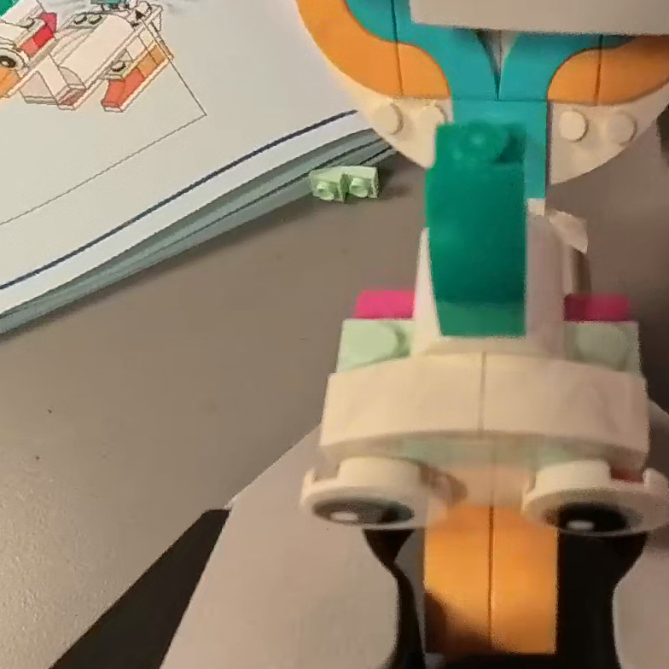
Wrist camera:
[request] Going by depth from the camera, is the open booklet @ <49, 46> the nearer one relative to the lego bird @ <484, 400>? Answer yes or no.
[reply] No.
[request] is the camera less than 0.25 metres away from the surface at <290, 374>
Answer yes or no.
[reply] Yes.
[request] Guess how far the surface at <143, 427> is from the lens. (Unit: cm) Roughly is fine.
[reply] Looks like 17 centimetres.
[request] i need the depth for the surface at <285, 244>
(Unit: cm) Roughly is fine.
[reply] It's roughly 19 centimetres from the lens.
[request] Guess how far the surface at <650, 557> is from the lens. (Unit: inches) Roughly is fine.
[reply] It's roughly 3 inches from the lens.
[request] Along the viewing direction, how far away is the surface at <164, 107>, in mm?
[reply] Roughly 203 millimetres.
